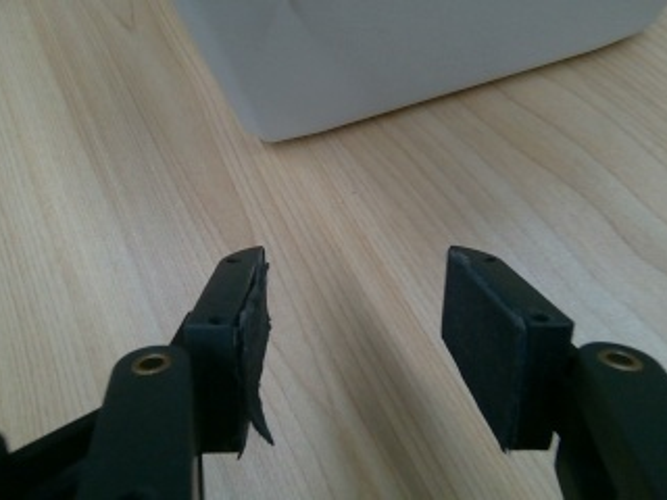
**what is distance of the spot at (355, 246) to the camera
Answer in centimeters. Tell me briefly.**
In camera coordinates, the spot at (355, 246) has a depth of 15.5 centimeters.

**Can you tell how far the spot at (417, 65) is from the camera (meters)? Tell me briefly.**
Along the camera's viewing axis, the spot at (417, 65) is 0.146 meters out.

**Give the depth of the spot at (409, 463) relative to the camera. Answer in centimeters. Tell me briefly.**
Looking through the camera, the spot at (409, 463) is about 12.9 centimeters away.

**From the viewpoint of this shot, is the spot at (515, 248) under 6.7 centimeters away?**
no

